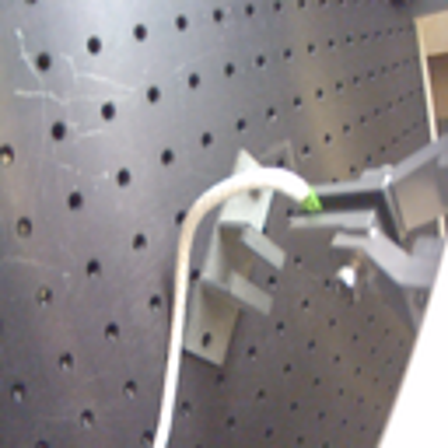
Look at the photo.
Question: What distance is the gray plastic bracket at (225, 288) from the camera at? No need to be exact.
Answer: 18 cm

